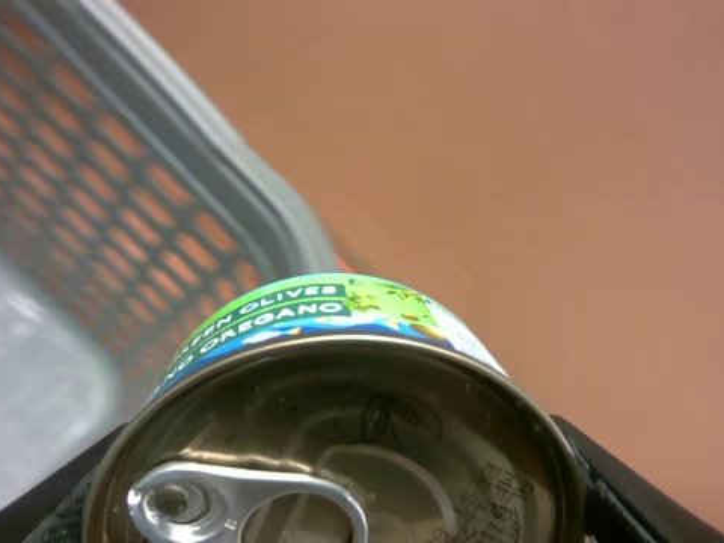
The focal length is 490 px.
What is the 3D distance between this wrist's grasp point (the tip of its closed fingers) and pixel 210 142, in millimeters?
187

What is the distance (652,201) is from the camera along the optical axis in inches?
18.24

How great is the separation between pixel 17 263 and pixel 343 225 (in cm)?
36.2

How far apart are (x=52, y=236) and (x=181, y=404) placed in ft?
1.103

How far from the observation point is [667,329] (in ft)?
1.792

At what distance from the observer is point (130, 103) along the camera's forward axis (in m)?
0.243

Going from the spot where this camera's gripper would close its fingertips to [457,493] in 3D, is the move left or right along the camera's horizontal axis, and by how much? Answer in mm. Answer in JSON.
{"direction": "right", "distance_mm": 19}

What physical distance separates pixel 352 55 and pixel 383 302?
459mm

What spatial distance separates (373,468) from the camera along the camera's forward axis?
0.076 m

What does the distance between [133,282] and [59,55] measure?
0.145 meters

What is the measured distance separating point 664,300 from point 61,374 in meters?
0.579

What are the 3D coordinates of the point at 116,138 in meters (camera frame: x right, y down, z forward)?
(-0.133, -0.072, 0.259)

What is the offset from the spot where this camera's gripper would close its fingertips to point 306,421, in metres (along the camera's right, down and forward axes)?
(-0.004, -0.011, -0.021)

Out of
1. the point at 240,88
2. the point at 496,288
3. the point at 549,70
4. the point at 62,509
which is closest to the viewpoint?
the point at 62,509

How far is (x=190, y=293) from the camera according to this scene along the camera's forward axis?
30.3 centimetres

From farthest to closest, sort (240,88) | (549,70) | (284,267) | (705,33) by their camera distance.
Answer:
(240,88) > (549,70) > (705,33) > (284,267)

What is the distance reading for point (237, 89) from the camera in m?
0.564

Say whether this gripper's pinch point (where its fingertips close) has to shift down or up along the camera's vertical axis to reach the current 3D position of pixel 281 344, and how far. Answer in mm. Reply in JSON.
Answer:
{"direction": "up", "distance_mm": 24}

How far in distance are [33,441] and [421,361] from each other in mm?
381

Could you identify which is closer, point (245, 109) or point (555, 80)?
point (555, 80)

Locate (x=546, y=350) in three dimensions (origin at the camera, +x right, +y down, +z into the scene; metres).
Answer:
(0.237, 0.102, 0.636)

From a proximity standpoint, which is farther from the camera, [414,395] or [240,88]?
[240,88]

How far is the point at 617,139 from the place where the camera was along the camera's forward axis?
44.0 centimetres

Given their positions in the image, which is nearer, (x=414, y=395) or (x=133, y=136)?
(x=414, y=395)

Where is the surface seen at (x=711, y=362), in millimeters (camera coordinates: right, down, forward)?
(387, 101, 551)

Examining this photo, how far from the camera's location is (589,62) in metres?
0.410

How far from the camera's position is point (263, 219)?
24.7 cm
